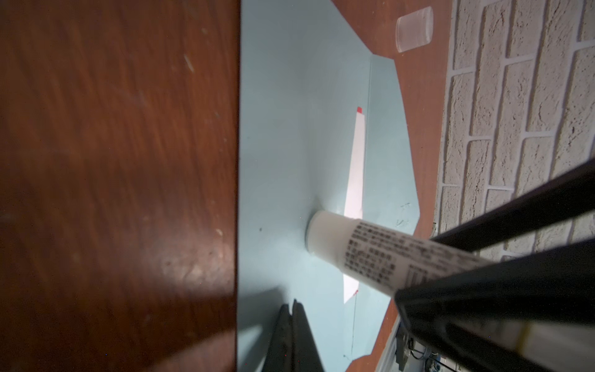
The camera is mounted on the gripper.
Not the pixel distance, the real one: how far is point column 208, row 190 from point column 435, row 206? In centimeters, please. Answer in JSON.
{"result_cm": 70.3}
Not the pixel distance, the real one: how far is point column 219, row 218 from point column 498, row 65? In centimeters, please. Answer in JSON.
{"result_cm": 67.8}
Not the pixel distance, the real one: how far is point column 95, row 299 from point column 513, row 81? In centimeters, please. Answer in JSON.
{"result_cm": 71.1}
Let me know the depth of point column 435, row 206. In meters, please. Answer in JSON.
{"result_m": 0.610}
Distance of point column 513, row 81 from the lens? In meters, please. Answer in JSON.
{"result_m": 0.455}
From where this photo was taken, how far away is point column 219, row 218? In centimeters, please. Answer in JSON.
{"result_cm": 7.1}
